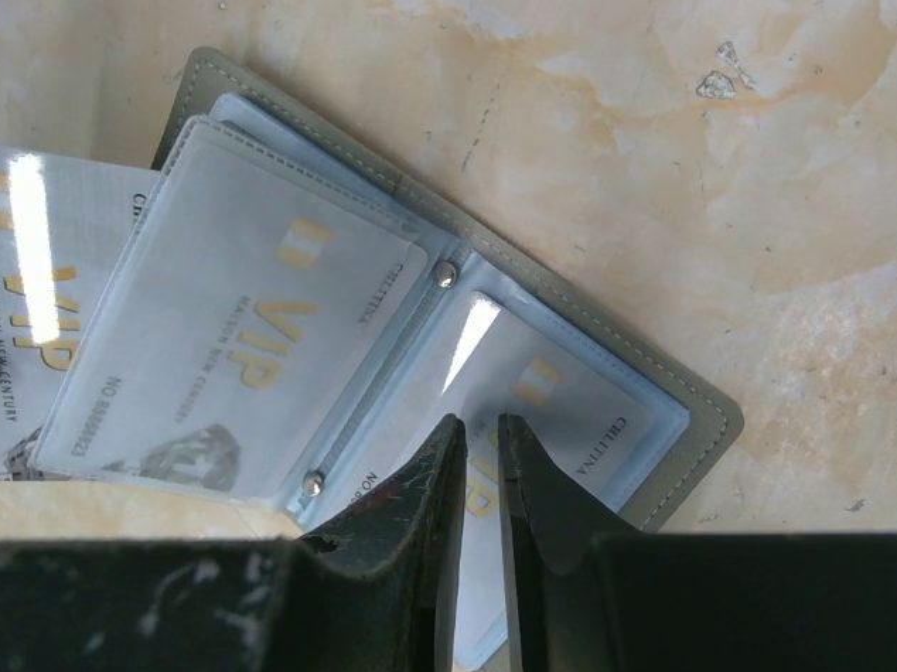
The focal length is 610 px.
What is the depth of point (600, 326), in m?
0.148
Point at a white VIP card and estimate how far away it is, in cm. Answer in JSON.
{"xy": [17, 217], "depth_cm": 11.1}
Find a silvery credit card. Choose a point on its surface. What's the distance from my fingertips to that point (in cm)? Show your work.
Where the fingertips would meet: pixel (483, 426), depth ≈ 14.9 cm
Silvery credit card: pixel (259, 287), depth ≈ 13.3 cm
Forward = object depth − fingertip depth = 13.3 − 14.9 = -1.6 cm
Right of the fingertips ≈ -4.9 cm
Down from the fingertips ≈ -3.2 cm
Total distance = √(forward² + right² + down²) = √((-1.6)² + (-4.9)² + (-3.2)²) = 6.1 cm
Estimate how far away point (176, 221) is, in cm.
11.7
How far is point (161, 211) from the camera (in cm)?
11.6
